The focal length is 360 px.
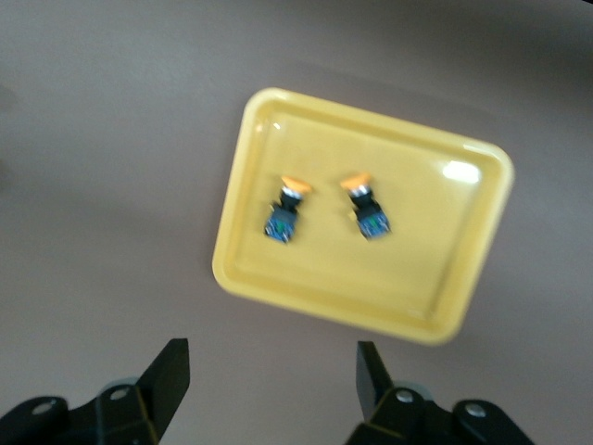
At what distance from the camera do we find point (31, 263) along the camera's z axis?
1.676 feet

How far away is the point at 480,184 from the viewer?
458 mm

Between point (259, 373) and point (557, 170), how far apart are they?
1.596 feet

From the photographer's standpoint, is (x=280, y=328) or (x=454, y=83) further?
(x=280, y=328)

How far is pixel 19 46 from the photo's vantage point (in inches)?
18.03

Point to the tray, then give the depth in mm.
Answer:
(417, 269), 485 mm

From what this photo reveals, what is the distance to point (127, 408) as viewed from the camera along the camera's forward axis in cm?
10.4

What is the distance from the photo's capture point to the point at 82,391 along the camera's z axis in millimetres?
545

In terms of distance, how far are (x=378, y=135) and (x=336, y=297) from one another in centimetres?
22.2

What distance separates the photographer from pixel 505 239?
18.54 inches

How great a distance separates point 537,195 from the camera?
1.505 ft

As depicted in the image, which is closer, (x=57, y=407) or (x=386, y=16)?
(x=57, y=407)

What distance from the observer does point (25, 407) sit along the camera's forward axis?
10.2 cm

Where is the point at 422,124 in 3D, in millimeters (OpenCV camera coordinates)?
(155, -125, 451)

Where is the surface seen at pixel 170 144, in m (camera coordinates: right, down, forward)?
(-0.168, -0.105, 0.471)

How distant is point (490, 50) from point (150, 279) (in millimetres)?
534

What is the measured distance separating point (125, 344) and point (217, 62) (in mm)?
418
